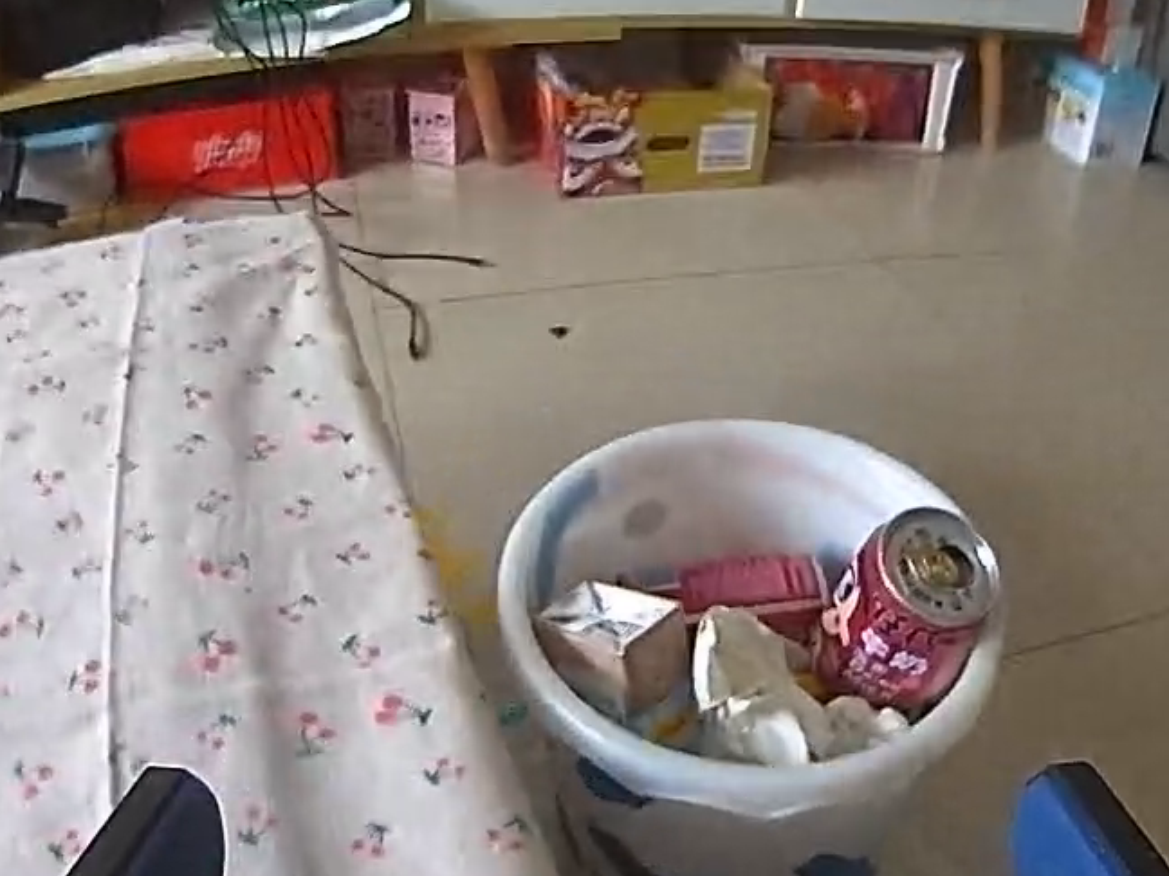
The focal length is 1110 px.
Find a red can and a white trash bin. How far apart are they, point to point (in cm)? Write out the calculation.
Red can: pixel (908, 613), depth ≈ 36.7 cm
White trash bin: pixel (708, 866), depth ≈ 38.6 cm
Difference across the image ≈ 11.5 cm
Depth difference = 38.6 - 36.7 = 1.9 cm
Straight-line distance = sqrt(difference across the image^2 + depth difference^2) = sqrt(11.5^2 + 1.9^2) = 11.7 cm
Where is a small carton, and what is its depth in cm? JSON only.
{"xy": [617, 646], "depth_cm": 37.6}
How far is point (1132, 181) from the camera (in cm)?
155.0
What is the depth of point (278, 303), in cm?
52.5
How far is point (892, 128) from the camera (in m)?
1.522
